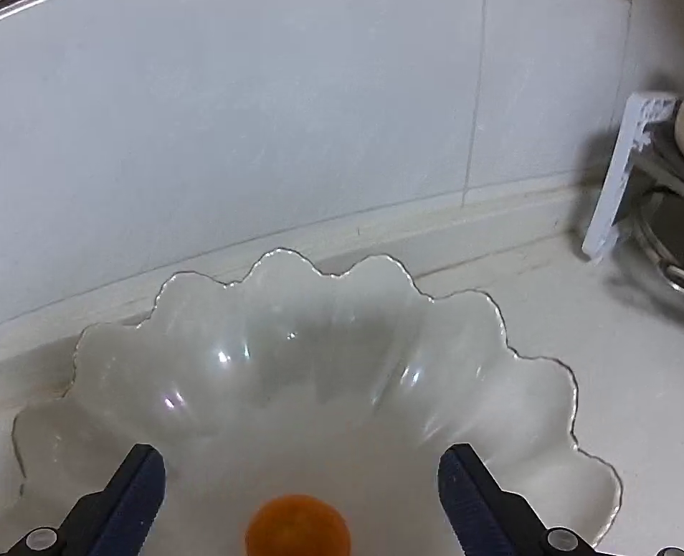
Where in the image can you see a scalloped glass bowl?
(523,407)

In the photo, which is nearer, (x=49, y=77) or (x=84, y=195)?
(x=49, y=77)

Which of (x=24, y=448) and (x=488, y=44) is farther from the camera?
(x=488, y=44)

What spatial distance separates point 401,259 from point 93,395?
23.3cm

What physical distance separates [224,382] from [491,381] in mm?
153

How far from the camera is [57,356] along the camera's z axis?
255 millimetres

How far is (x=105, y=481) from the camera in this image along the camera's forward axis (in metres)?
0.192

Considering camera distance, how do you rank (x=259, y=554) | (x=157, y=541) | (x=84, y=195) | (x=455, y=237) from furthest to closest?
(x=455, y=237) > (x=84, y=195) > (x=157, y=541) > (x=259, y=554)

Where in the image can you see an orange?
(298, 542)

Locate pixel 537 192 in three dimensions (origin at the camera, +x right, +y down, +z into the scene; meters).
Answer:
(0.181, -0.082, 0.377)

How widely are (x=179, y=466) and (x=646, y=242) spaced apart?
0.393 m

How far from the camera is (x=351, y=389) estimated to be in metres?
0.256

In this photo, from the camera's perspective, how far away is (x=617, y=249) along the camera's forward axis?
0.395 metres

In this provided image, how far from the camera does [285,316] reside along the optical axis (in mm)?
260

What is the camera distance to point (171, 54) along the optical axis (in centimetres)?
19.7

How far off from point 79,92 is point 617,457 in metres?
0.380

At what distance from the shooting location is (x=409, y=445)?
0.231 metres

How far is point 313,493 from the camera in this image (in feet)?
0.700

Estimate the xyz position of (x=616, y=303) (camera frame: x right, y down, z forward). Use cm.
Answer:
(24.5, 1.5, 33.8)
